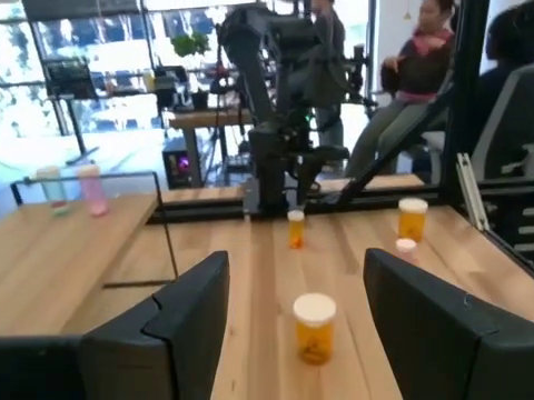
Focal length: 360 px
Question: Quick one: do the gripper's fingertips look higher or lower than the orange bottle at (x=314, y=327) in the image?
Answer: higher

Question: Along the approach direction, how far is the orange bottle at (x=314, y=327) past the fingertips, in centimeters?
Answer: 21.5 cm

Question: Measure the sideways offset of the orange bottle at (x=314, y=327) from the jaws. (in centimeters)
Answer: right: 4.3 cm

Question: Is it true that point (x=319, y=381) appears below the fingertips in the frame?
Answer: yes

